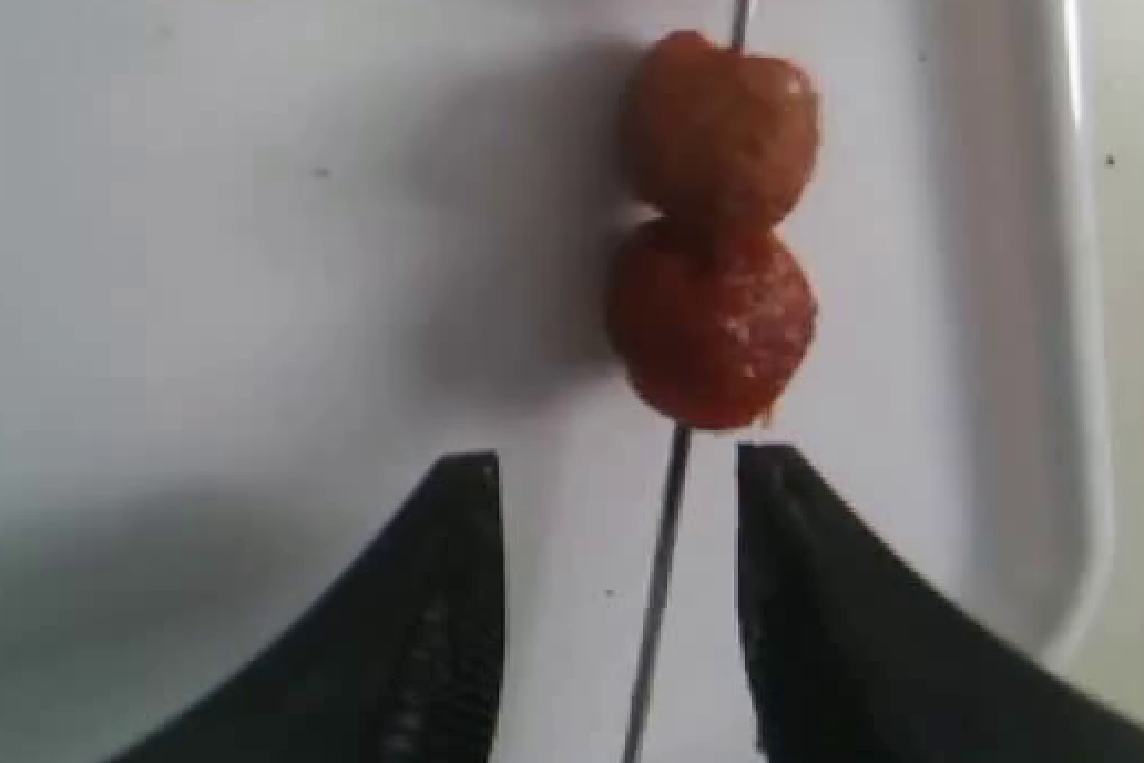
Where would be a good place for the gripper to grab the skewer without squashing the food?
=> On the bare part of the stick.
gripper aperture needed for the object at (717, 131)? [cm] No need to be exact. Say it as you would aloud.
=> two centimetres
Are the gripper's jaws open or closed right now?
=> The jaws are open, with a gap between them.
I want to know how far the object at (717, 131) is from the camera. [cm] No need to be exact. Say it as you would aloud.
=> twelve centimetres
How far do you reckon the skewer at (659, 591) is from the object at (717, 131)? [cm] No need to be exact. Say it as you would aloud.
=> seven centimetres
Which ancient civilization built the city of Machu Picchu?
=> Machu Picchu was built by the Inca.
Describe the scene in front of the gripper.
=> Two dark, black gripper fingers reach over a white tray with a raised rim. Between and beyond them is a thin stick with two round, reddish-orange pieces threaded on it. The pieces cast soft shadows on the tray, and a few small dark specks are visible around them.
